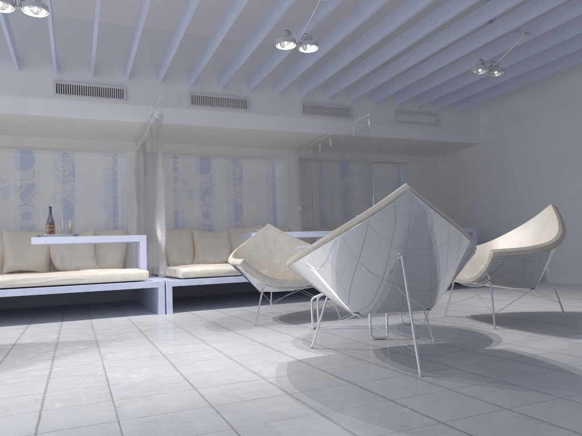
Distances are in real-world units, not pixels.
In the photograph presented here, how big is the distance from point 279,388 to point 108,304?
449 cm

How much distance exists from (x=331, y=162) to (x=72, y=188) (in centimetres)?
325

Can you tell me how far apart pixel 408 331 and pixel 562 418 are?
5.24 ft

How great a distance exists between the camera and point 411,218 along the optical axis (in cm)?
205

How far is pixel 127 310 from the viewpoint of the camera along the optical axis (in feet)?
16.2

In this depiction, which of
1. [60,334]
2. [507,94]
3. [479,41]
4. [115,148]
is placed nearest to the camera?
[60,334]

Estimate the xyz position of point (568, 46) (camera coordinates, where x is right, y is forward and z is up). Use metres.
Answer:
(2.87, 5.22, 1.78)

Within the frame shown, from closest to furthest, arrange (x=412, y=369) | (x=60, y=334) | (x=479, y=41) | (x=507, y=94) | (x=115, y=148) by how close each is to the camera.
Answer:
(x=412, y=369), (x=60, y=334), (x=479, y=41), (x=115, y=148), (x=507, y=94)

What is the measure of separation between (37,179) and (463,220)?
601 cm

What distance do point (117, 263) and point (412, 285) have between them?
4.70 metres

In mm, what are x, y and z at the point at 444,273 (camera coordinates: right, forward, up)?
(679, 2236, -248)

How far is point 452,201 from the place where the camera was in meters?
8.00

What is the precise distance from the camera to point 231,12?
13.8 ft

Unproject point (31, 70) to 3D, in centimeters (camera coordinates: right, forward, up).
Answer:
(-264, 514, 150)

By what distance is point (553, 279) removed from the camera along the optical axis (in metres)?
6.32

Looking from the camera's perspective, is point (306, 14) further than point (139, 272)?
Yes

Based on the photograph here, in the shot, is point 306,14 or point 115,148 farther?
point 115,148

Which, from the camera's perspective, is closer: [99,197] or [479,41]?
[479,41]

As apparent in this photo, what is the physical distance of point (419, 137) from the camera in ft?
22.9

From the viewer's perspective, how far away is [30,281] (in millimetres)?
4094

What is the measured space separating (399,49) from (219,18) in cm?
199

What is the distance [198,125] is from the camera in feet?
18.9

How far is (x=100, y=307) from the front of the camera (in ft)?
17.6
